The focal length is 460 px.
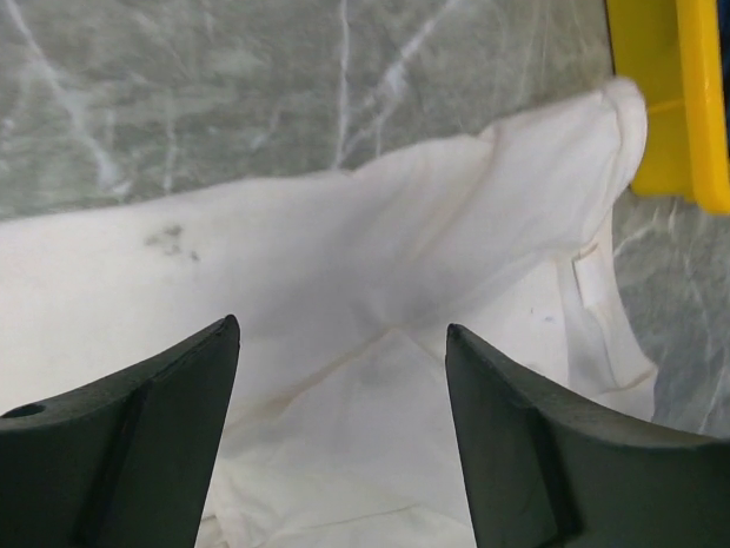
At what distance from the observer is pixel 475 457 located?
0.11 metres

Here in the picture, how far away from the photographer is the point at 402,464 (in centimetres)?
24.7

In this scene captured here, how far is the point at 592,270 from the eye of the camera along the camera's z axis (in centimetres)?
28.8

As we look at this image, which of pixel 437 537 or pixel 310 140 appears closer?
pixel 310 140

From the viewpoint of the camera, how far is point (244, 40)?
207 millimetres

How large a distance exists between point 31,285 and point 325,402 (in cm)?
14.0

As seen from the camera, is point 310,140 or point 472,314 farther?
point 472,314

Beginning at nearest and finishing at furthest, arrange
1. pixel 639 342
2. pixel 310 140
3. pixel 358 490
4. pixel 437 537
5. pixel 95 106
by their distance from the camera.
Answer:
pixel 95 106 < pixel 310 140 < pixel 358 490 < pixel 437 537 < pixel 639 342

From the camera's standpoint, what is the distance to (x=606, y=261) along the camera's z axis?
0.961ft

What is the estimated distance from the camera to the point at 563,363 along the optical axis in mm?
286

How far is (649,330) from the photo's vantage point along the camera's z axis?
311 millimetres

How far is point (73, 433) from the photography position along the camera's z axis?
0.212ft

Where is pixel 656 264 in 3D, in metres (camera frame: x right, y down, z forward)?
(0.196, -0.006, 0.309)

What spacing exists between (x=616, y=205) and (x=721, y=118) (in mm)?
74

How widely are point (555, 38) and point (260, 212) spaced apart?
0.653 ft

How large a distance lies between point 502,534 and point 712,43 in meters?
0.25

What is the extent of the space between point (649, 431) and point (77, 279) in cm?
20.5

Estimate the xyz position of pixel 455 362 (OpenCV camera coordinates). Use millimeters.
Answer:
(27, 26, 136)

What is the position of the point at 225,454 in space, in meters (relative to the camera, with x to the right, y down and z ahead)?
(-0.067, 0.086, 0.217)

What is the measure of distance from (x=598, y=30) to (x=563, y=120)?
99 mm

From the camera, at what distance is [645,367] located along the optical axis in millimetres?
312

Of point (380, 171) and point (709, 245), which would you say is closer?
point (380, 171)

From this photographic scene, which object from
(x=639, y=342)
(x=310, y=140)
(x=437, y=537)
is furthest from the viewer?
(x=639, y=342)
